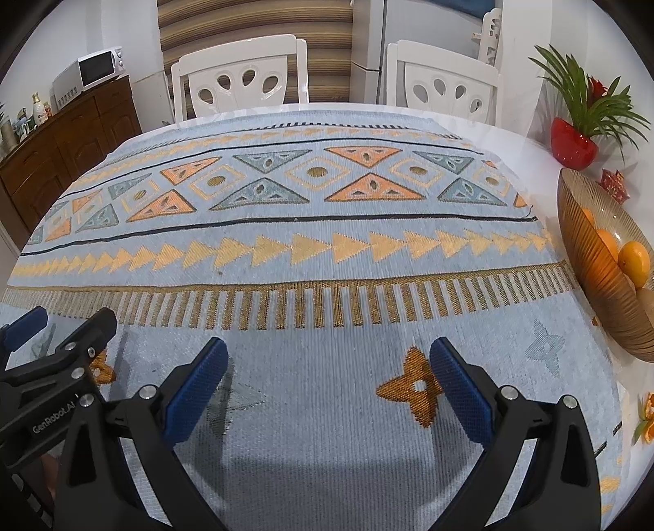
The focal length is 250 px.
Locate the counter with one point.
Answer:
(482, 122)

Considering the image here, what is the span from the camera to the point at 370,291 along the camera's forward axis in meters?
0.15

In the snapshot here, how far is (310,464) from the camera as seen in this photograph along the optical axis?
3.51 inches

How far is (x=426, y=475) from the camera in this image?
3.24 inches

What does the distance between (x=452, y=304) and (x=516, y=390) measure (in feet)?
0.28

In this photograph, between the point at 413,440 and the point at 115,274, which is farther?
the point at 115,274

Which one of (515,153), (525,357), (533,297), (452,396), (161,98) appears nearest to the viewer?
(452,396)

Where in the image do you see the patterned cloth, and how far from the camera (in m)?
(311, 253), 0.166 m

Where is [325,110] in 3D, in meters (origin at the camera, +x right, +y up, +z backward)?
(-0.004, 0.289, -0.392)

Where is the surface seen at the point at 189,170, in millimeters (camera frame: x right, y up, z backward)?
(-153, 111, -236)

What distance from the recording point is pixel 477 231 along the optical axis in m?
0.18

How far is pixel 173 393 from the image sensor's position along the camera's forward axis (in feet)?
0.21

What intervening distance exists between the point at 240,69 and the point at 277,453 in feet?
2.41

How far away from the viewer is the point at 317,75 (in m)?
1.29

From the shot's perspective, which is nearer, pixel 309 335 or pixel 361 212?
pixel 309 335

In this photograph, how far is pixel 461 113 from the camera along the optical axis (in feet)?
1.70

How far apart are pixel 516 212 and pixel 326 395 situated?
0.25 meters

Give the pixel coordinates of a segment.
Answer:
(648,416)

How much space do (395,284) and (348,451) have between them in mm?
99

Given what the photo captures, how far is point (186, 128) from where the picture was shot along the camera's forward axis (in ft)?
1.24
